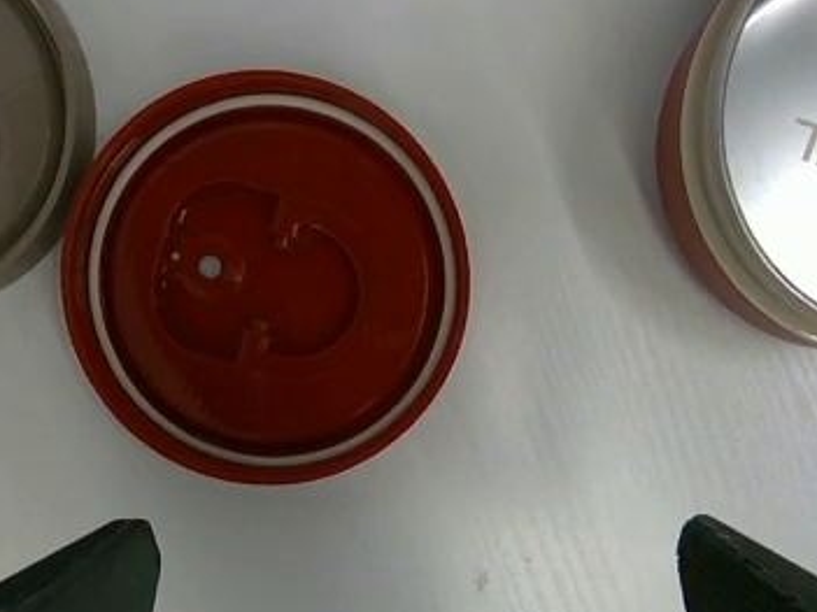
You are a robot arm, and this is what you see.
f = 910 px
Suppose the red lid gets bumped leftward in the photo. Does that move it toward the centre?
no
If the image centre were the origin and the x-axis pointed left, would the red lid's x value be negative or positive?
positive
